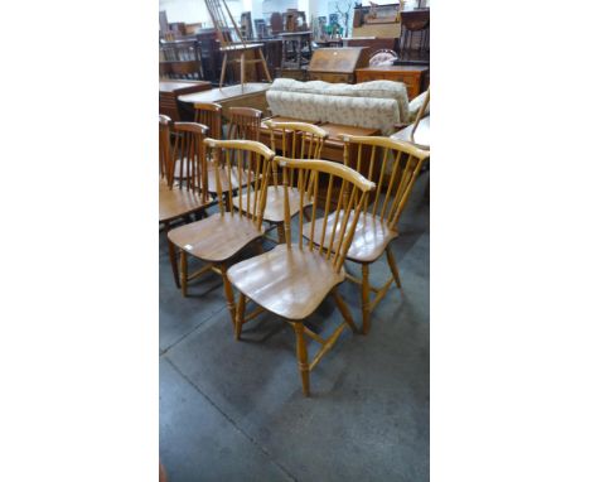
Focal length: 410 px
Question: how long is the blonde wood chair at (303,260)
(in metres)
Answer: 0.86 m

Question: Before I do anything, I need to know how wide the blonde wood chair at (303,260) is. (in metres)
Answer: 0.40 m

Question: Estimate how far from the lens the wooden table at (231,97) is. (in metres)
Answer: 3.69 m

